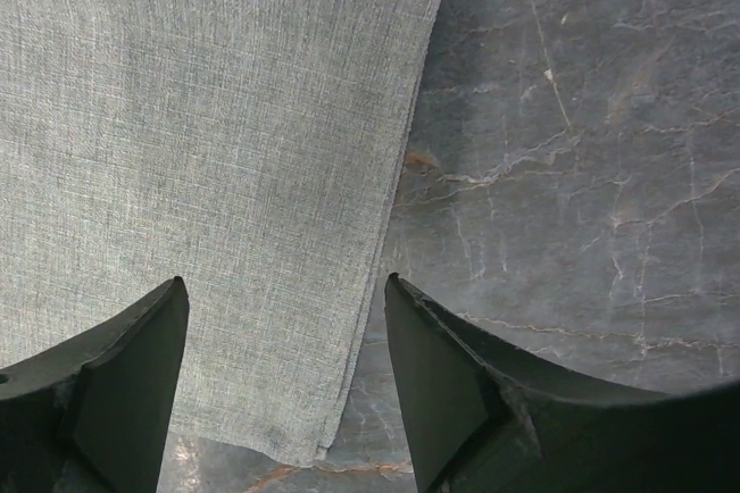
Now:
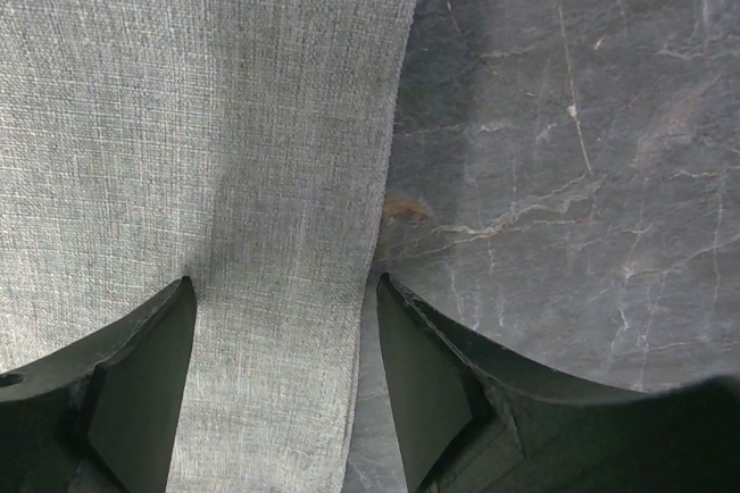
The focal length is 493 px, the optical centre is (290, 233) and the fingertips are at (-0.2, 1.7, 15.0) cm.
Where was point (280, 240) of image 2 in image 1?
[314, 182]
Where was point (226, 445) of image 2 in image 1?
[240, 377]
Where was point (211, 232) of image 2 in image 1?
[262, 168]
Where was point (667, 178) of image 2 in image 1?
[639, 133]
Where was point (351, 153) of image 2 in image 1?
[377, 121]
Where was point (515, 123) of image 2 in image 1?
[502, 85]
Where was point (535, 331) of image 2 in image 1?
[537, 278]
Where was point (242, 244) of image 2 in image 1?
[284, 181]
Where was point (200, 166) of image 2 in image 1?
[261, 114]
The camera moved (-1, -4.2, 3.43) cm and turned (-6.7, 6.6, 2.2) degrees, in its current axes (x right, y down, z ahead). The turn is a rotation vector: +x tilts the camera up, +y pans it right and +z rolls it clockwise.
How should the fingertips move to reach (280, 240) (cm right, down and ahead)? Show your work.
In image 1: (314, 182)
Lens distortion: small
Without the rotation = (314, 182) rotated by (6.7, -6.6, -2.2) degrees = (254, 123)
Parallax in y = 123 - 240 = -117 px
Pixels from centre = 123 - 233 = -110 px
Depth = (focal length · move down - pixels from centre · move ahead) / parallax = (493 · (-4.2) - (-110) · 3.43) / (-117) = (-2070.6 - (-377.3)) / (-117) = -1693.3 / (-117) = 14.5 cm
Right of the camera = (x - centre x) · depth / focal length = (280 - 290) · 14.5 / 493 = -0.3 cm
Down from the camera = (y - centre y) · depth / focal length = (240 - 233) · 14.5 / 493 = 0.2 cm
From the fingertips = (right, down, depth) - fingertips = (-0.3, 0.2, 14.5) - (-0.2, 1.7, 15.0) = (-0.1, -1.5, -0.5) cm
Would closing now pinch that exact spot? maybe
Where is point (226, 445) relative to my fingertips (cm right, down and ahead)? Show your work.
In image 1: (240, 377)
Lens distortion: small
Without the rotation = (240, 377) rotated by (6.7, -6.6, -2.2) degrees = (188, 321)
Parallax in y = 321 - 445 = -124 px
Pixels from centre = 321 - 233 = 88 px
Depth = (focal length · move down - pixels from centre · move ahead) / parallax = (493 · (-4.2) - 88 · 3.43) / (-124) = (-2070.6 - 301.84) / (-124) = -2372.44 / (-124) = 19.1 cm
Right of the camera = (x - centre x) · depth / focal length = (226 - 290) · 19.1 / 493 = -2.5 cm
Down from the camera = (y - centre y) · depth / focal length = (445 - 233) · 19.1 / 493 = 8.2 cm
From the fingertips = (right, down, depth) - fingertips = (-2.5, 8.2, 19.1) - (-0.2, 1.7, 15.0) = (-2.3, 6.5, 4.1) cm
Would closing now pinch that exact spot? no
